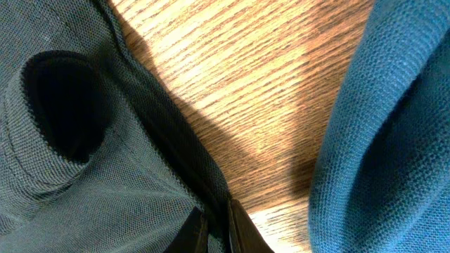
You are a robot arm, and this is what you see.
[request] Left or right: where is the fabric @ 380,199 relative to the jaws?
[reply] For the fabric @ 380,199, it's right.
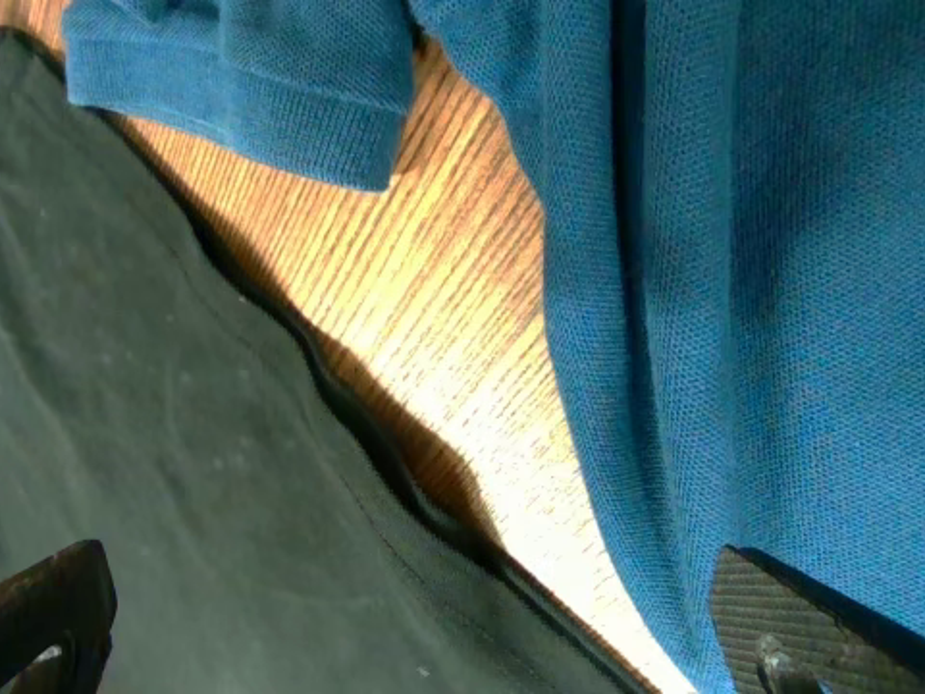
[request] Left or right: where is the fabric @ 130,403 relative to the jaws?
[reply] For the fabric @ 130,403, it's left.
